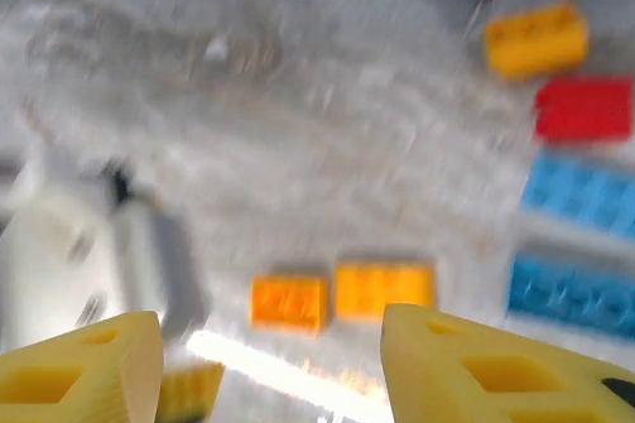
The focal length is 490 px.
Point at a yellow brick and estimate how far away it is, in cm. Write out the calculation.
Pixel: (545, 41)
Endpoints: (529, 12), (545, 73)
Size in pixels = sqrt((545 - 529)^2 + (73 - 12)^2) = 63 px
Actual size: about 3.7 cm
Depth = focal length * actual size / size in pixels = 490 * 3.7 / 63 = 28.8 cm
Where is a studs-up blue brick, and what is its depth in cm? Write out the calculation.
Pixel: (610, 303)
Endpoints: (575, 324), (588, 269)
Size in pixels = sqrt((588 - 575)^2 + (324 - 269)^2) = 57 px
Actual size: about 2.9 cm
Depth = focal length * actual size / size in pixels = 490 * 2.9 / 57 = 24.9 cm
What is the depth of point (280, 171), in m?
0.357
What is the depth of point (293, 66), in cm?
36.6
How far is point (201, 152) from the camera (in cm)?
38.8
